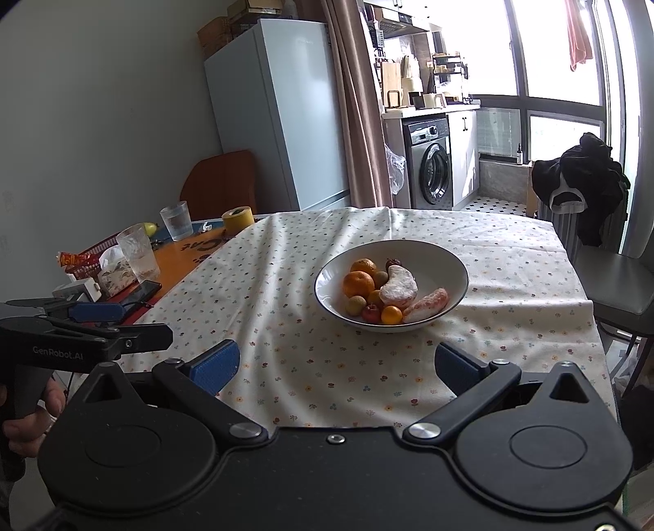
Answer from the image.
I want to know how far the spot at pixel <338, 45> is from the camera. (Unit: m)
1.14 meters.
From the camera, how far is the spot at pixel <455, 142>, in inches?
85 inches.
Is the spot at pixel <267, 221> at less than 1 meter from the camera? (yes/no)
Yes.
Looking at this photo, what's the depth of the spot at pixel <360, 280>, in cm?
41 centimeters.
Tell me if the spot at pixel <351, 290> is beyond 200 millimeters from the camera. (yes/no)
Yes.
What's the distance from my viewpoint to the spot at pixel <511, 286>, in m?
0.39 meters.
